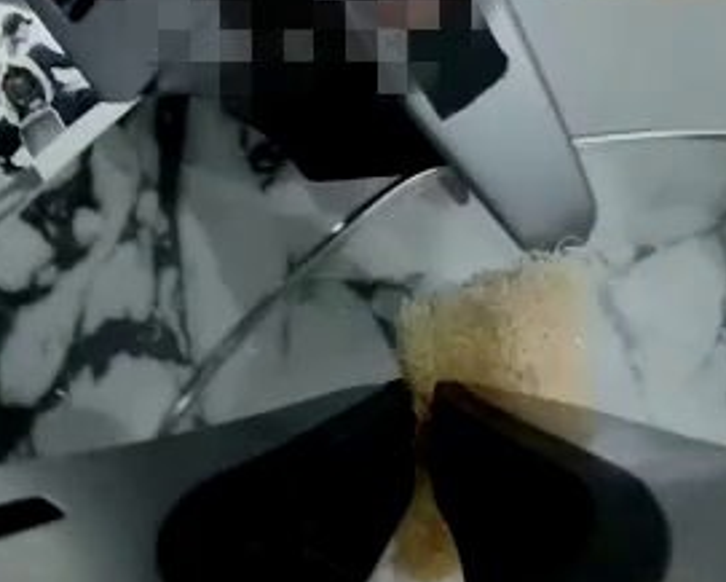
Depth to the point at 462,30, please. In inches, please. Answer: around 3.3 inches
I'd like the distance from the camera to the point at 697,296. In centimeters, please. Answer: around 20.0 centimeters
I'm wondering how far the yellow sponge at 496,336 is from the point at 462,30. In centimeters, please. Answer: around 8.0 centimeters
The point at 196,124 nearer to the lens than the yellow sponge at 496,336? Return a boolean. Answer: false
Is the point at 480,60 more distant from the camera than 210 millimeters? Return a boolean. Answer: false
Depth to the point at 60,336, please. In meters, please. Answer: around 0.104 meters
